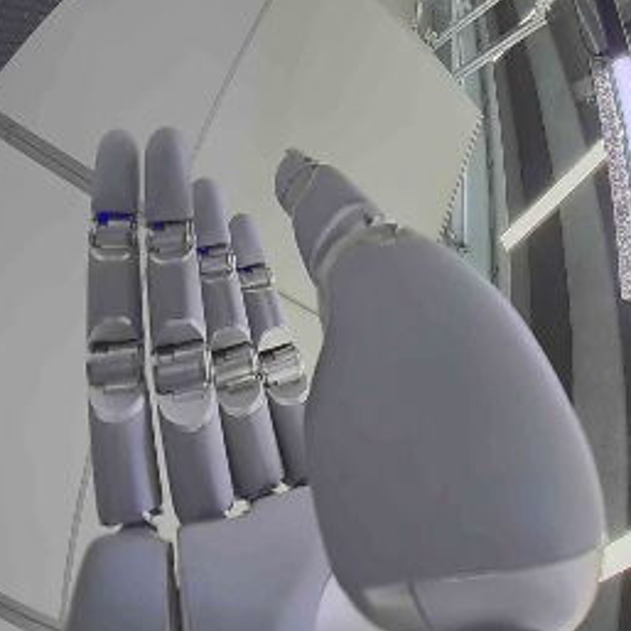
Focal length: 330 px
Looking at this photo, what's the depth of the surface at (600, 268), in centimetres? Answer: 173
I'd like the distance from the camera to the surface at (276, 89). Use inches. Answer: 41
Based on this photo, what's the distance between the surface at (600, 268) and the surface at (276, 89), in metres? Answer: 2.23
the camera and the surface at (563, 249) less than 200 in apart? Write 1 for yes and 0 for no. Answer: 1
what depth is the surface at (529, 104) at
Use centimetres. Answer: 237
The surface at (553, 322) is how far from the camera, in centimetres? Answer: 194
